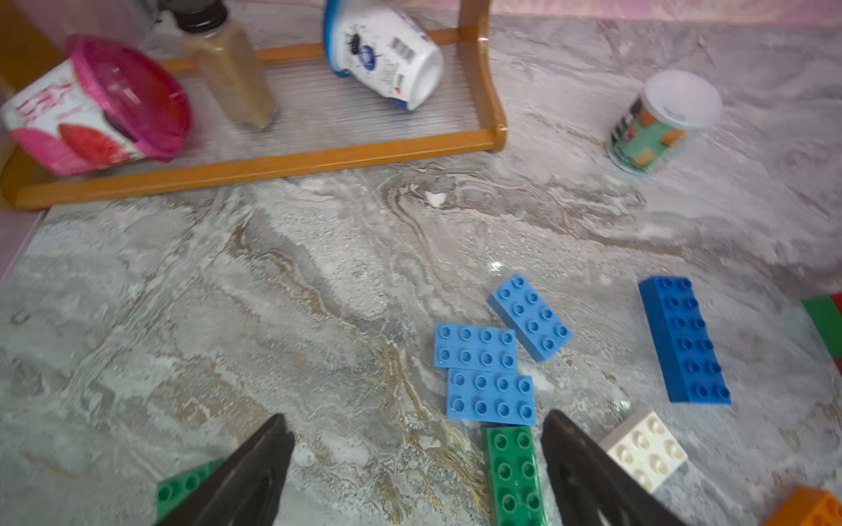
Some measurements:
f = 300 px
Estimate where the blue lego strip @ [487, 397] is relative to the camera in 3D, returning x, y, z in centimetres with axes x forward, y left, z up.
(21.5, -5.0, -9.4)
